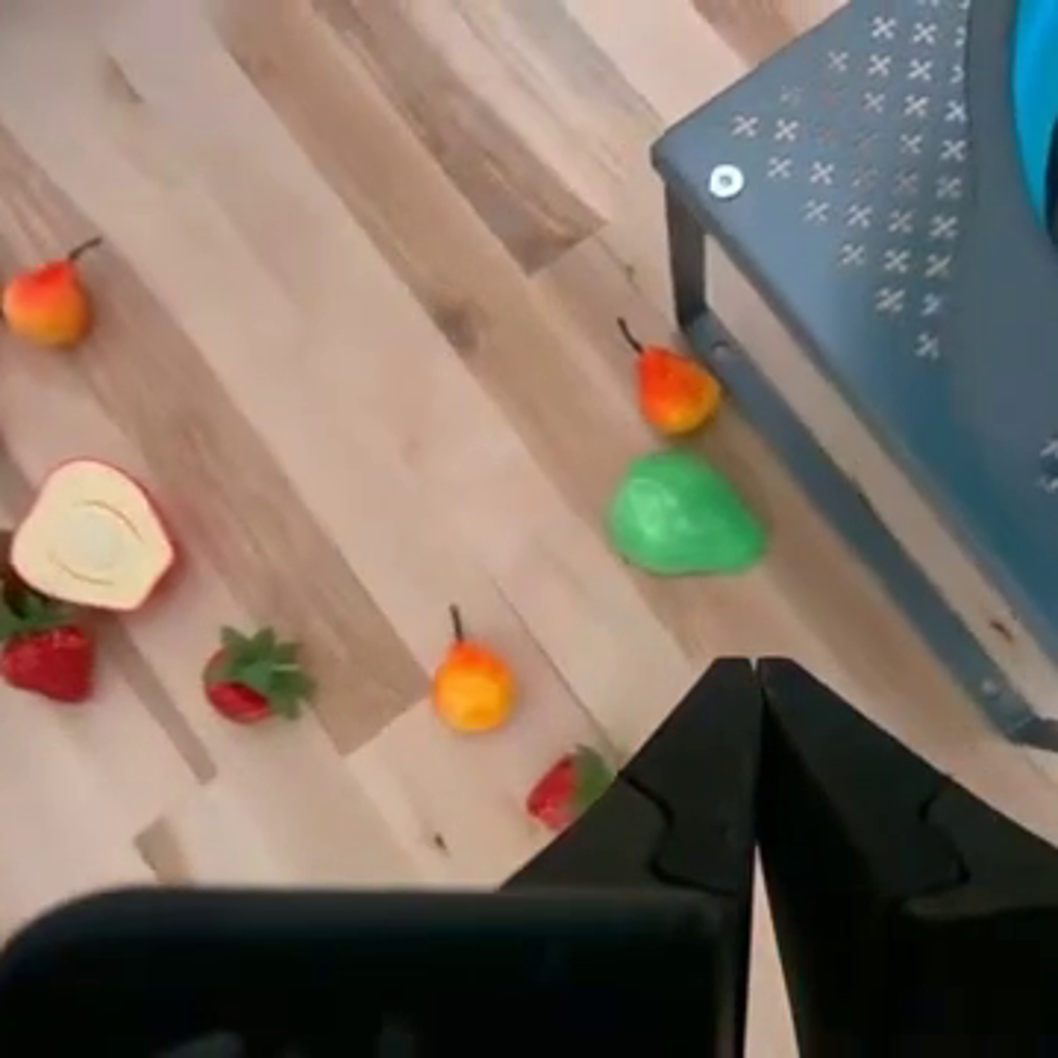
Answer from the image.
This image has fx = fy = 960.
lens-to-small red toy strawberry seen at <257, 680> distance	36 cm
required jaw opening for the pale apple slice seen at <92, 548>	5 cm
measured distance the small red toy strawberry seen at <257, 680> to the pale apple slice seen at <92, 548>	9 cm
